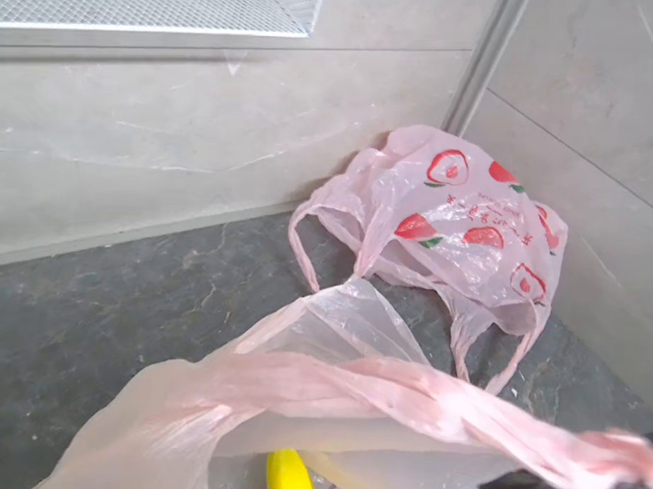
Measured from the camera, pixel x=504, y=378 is 57 centimetres away.
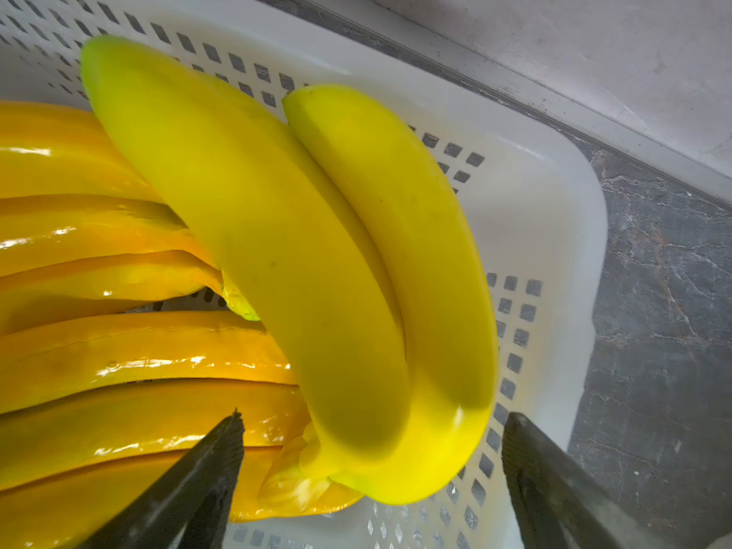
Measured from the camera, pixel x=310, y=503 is 15 centimetres away.
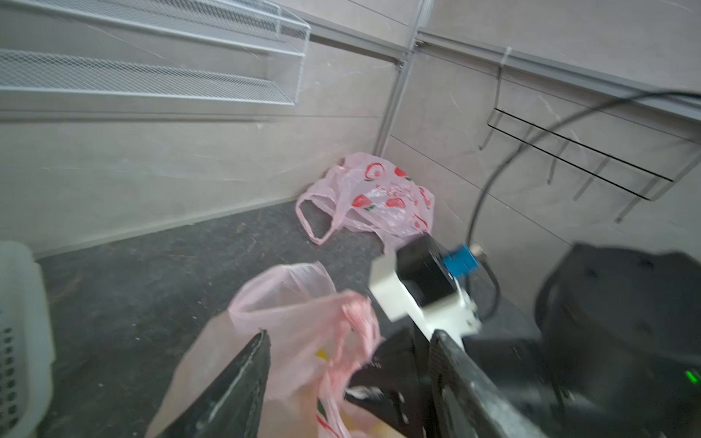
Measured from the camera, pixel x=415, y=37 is 73 centimetres away.
